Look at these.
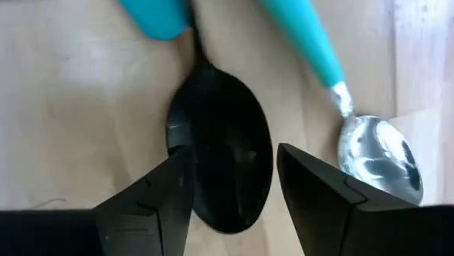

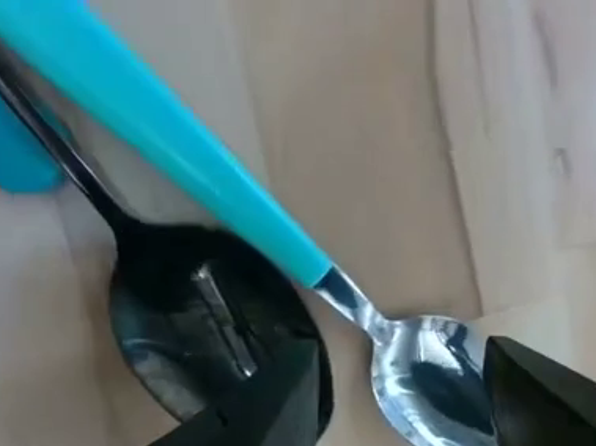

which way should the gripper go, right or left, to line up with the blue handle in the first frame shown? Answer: left
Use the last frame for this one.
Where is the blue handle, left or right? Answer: left
